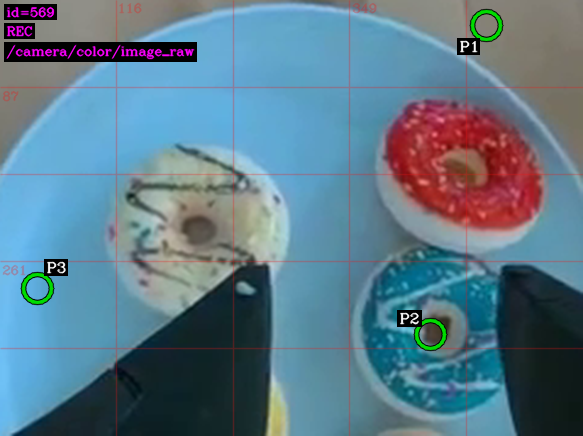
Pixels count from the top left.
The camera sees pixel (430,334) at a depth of 22.4 cm.
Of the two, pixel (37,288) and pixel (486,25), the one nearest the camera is pixel (37,288).
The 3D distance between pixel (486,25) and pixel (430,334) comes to 10.9 cm.
